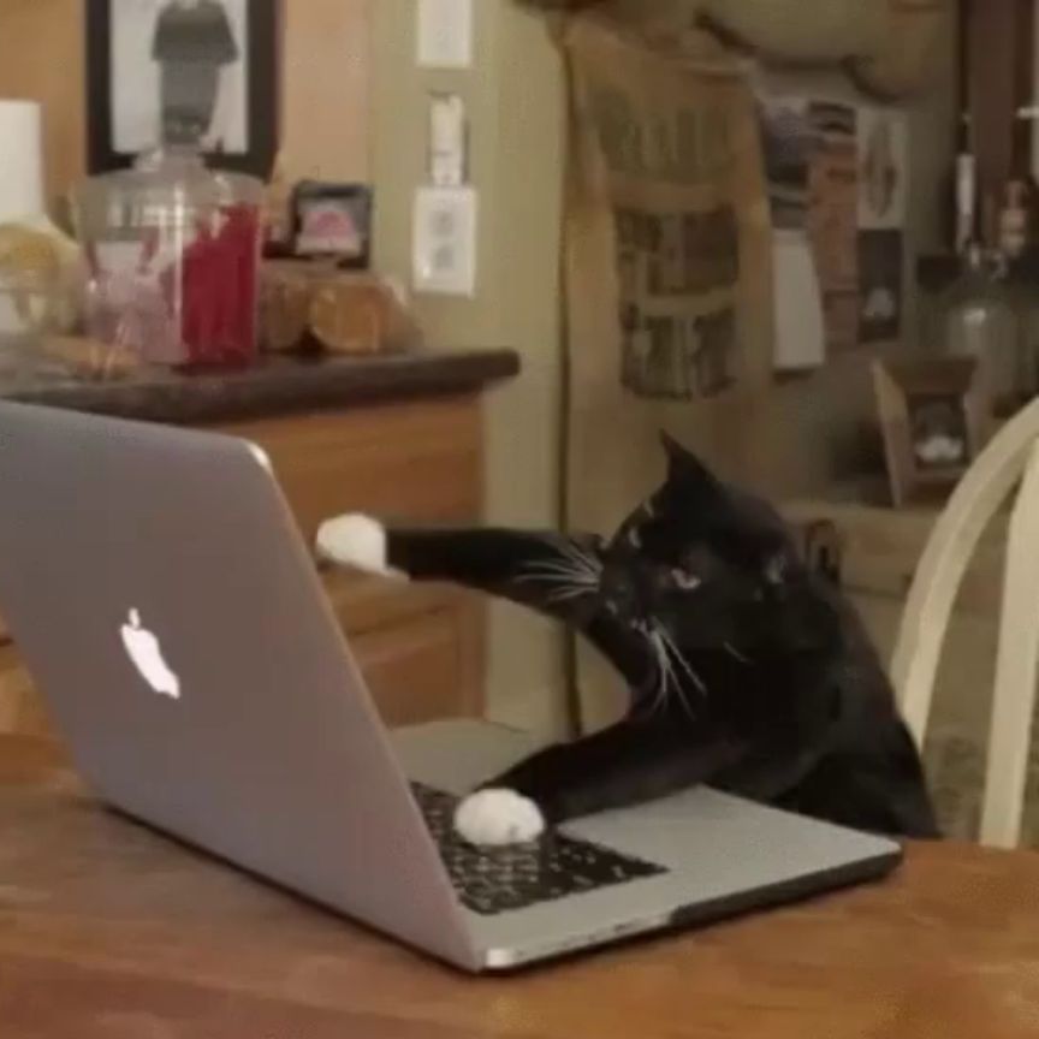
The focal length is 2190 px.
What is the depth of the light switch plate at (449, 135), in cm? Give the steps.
Edges: (447, 94), (447, 187)
Actual size ~ 9.6 cm
Size in the image = 187 - 94 = 93 px
Depth = focal length * actual size / size in the image = 2190 * 9.6 / 93 = 226.1 cm
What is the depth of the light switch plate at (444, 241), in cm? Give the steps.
Edges: (445, 186), (443, 295)
Actual size ~ 11.4 cm
Size in the image = sqrt((445 - 443)**2 + (295 - 186)**2) = 109 px
Depth = focal length * actual size / size in the image = 2190 * 11.4 / 109 = 229.0 cm
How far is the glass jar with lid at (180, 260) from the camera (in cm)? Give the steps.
Edges: (169, 150), (169, 366)
Actual size ~ 20.6 cm
Size in the image = 366 - 150 = 216 px
Depth = focal length * actual size / size in the image = 2190 * 20.6 / 216 = 208.9 cm
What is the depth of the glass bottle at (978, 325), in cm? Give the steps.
Edges: (978, 246), (989, 406)
Actual size ~ 21.2 cm
Size in the image = sqrt((989 - 978)**2 + (406 - 246)**2) = 160 px
Depth = focal length * actual size / size in the image = 2190 * 21.2 / 160 = 290.2 cm
